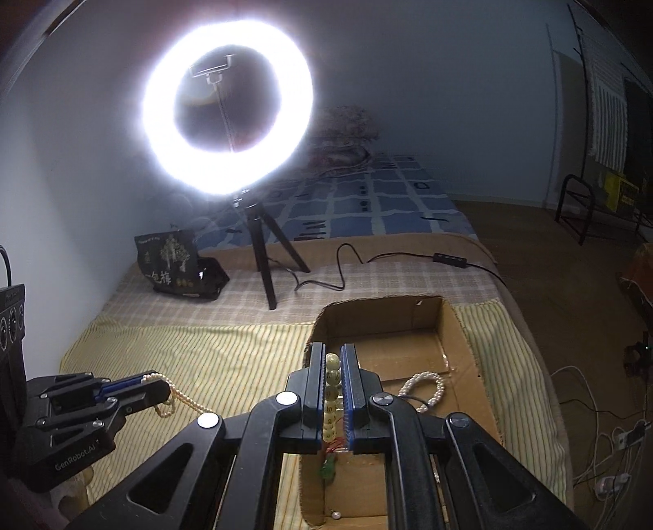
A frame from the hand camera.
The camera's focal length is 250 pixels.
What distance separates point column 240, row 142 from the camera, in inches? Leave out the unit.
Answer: 12.0
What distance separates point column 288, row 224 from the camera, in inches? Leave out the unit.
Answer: 28.6
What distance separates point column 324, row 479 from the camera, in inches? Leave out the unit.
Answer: 7.9
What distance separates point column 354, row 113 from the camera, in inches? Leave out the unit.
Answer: 34.9
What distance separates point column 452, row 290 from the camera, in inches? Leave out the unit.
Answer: 15.5
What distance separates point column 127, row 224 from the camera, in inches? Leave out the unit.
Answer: 23.6
